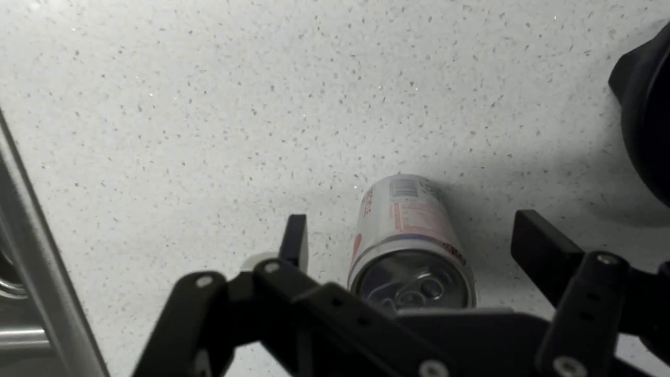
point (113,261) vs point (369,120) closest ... Point (369,120)
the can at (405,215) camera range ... 19 cm
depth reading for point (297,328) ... 10 cm
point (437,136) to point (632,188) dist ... 13 cm
